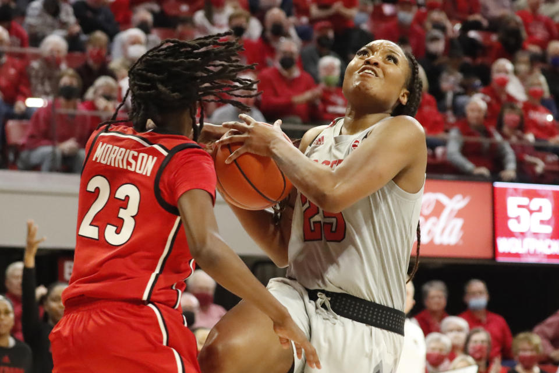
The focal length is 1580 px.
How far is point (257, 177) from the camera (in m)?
5.768
